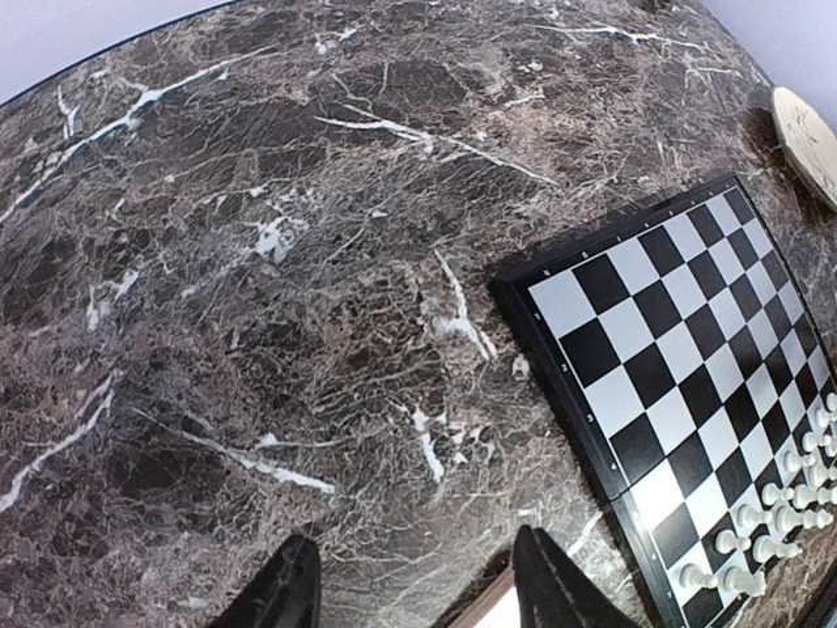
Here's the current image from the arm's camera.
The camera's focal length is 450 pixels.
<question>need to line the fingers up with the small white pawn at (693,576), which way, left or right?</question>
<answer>right</answer>
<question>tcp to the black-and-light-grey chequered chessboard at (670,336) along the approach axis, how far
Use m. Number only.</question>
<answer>0.162</answer>
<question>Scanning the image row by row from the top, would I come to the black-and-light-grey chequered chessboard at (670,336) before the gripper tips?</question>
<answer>yes</answer>
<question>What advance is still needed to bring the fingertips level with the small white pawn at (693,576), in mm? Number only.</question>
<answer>58</answer>
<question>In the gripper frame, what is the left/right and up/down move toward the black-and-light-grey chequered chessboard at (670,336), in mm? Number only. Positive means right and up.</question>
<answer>[+163, -27]</answer>
